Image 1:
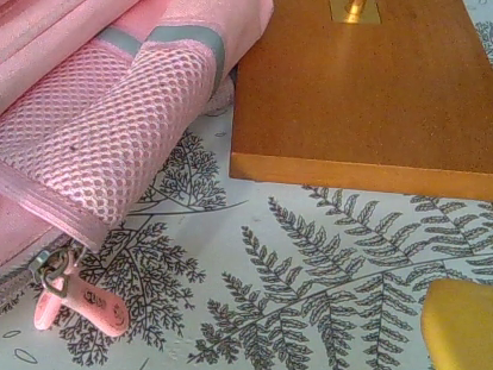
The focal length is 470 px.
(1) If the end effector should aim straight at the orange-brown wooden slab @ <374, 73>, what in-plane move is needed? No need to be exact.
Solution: 88 millimeters right, then 4 millimeters up
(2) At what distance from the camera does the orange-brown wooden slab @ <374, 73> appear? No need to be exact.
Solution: 219 millimeters
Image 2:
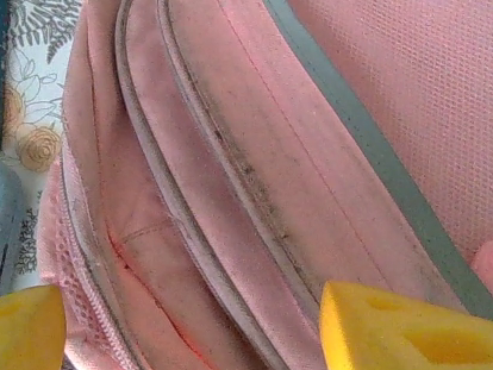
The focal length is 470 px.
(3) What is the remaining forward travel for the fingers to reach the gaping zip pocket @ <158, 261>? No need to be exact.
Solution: 75 millimeters
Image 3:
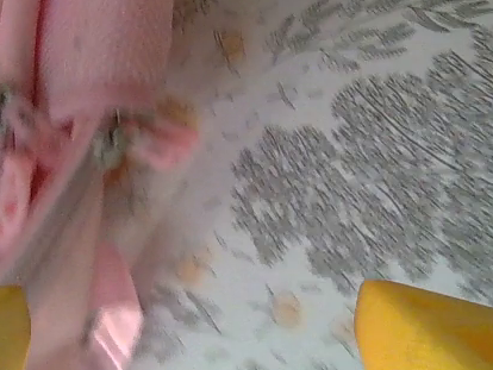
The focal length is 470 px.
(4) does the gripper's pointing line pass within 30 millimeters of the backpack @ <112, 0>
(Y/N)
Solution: N
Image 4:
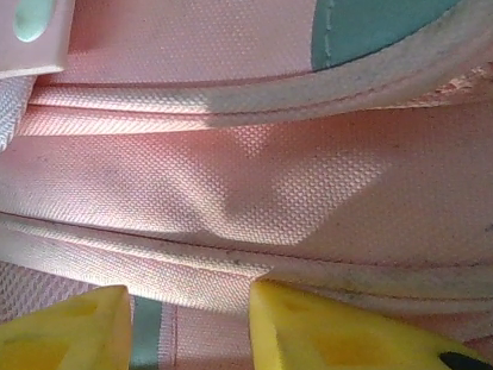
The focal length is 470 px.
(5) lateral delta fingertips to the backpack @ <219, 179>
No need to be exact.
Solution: 5 millimeters right
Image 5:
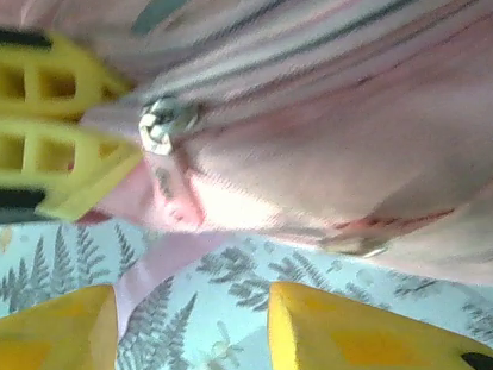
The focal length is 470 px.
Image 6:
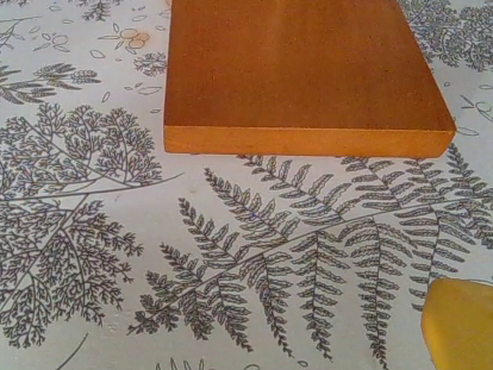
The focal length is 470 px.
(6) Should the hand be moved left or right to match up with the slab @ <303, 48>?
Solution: right
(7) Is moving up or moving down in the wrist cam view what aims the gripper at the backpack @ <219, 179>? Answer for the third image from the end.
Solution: up
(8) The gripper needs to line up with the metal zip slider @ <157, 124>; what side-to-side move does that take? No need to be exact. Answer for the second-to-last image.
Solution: 8 millimeters left
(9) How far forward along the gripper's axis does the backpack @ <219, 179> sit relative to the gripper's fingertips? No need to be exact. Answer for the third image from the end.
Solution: 9 millimeters
